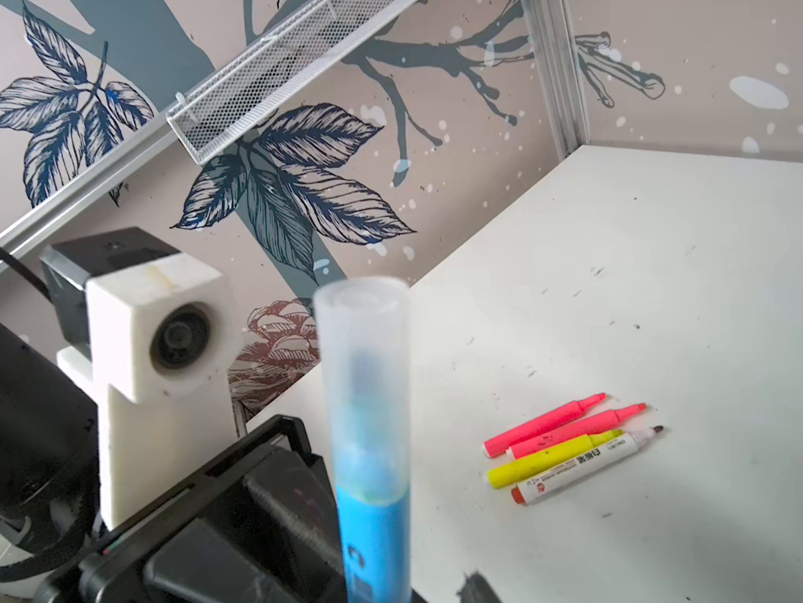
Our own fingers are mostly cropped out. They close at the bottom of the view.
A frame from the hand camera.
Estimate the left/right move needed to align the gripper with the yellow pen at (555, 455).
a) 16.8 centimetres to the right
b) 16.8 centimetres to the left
a) 16.8 centimetres to the right
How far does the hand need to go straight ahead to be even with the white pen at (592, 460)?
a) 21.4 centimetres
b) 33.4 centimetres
a) 21.4 centimetres
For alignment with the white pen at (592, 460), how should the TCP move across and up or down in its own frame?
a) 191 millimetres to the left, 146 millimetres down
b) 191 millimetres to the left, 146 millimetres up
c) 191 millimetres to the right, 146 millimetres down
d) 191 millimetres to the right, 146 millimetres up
c) 191 millimetres to the right, 146 millimetres down
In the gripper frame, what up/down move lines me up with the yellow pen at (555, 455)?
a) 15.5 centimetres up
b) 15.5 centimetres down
b) 15.5 centimetres down
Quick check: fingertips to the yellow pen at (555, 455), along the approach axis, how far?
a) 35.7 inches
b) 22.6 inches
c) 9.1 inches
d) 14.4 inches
c) 9.1 inches
